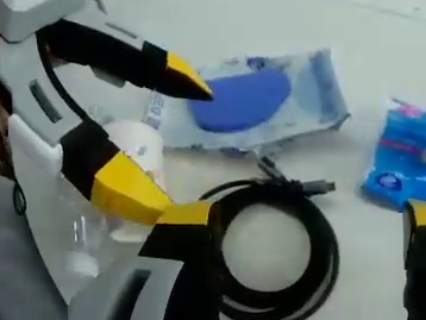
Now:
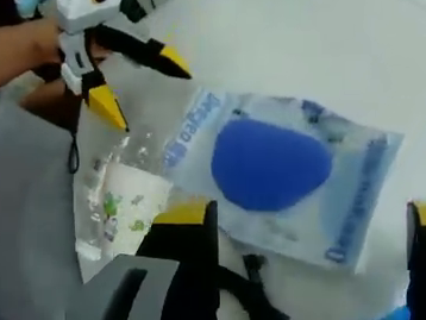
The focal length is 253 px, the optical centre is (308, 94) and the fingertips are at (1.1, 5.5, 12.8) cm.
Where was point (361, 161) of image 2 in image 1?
[309, 67]
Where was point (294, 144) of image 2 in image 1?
[256, 79]
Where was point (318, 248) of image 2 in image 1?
[312, 121]
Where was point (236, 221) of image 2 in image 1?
[237, 139]
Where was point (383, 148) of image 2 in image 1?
[321, 56]
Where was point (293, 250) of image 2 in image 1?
[296, 130]
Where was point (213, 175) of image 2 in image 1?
[199, 125]
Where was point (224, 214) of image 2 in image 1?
[225, 139]
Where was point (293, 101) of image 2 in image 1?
[239, 62]
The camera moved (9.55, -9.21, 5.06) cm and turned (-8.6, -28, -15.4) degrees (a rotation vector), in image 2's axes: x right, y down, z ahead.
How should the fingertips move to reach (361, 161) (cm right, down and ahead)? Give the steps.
Same point in image 1: (309, 67)
Lens distortion: small
With the camera's turn undone = (309, 67) rotated by (8.6, 28, 15.4) degrees = (459, 41)
Disparity in y = 41 − 161 = -120 px
Pixels from centre = 41 − 94 = -53 px
Depth = (focal length × move down − pixels from centre × move ahead) ÷ disparity = (253 × (-9.21) − (-53) × 5.06) ÷ (-120) = (-2330.13 − (-268.18)) ÷ (-120) = -2061.95 ÷ (-120) = 17.2 cm
Right of the camera ≈ 3.7 cm
Down from the camera ≈ 4.7 cm
From the fingertips = (right, down, depth) − fingertips = (3.7, 4.7, 17.2) − (1.1, 5.5, 12.8) = (2.6, -0.8, 4.4) cm
Would the fingertips close on that exact spot? no
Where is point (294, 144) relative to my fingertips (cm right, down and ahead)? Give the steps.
Same point in image 1: (256, 79)
Lens distortion: small
With the camera's turn undone = (256, 79) rotated by (8.6, 28, 15.4) degrees = (393, 42)
Disparity in y = 42 − 144 = -102 px
Pixels from centre = 42 − 94 = -52 px
Depth = (focal length × move down − pixels from centre × move ahead) ÷ disparity = (253 × (-9.21) − (-52) × 5.06) ÷ (-102) = (-2330.13 − (-263.12)) ÷ (-102) = -2067.01 ÷ (-102) = 20.3 cm
Right of the camera = (x − centre x) × depth ÷ focal length = (294 − 308) × 20.3 ÷ 253 = -1.1 cm
Down from the camera = (y − centre y) × depth ÷ focal length = (144 − 94) × 20.3 ÷ 253 = 4.0 cm
From the fingertips = (right, down, depth) − fingertips = (-1.1, 4.0, 20.3) − (1.1, 5.5, 12.8) = (-2.2, -1.5, 7.5) cm
Would the fingertips close on that exact spot? no
